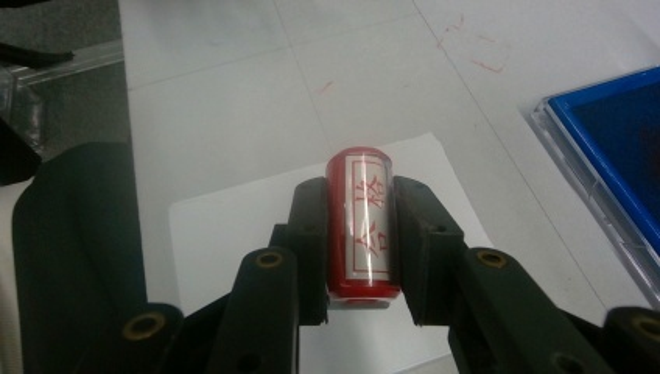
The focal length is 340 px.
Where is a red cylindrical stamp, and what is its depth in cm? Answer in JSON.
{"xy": [363, 282], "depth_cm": 8.4}
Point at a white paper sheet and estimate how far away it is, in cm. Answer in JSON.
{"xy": [369, 340], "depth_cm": 14.8}
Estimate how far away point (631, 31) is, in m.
0.219
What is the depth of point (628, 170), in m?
0.163
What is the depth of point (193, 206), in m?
0.177
